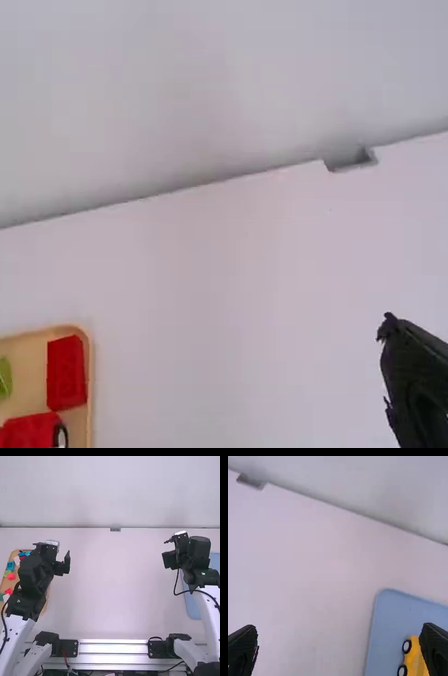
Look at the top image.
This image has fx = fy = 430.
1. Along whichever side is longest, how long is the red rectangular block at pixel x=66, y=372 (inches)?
2.6 in, roughly.
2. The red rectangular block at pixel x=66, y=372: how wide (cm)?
About 3.7 cm, judging by the image.
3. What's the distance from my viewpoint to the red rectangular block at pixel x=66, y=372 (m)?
It's 0.406 m away.
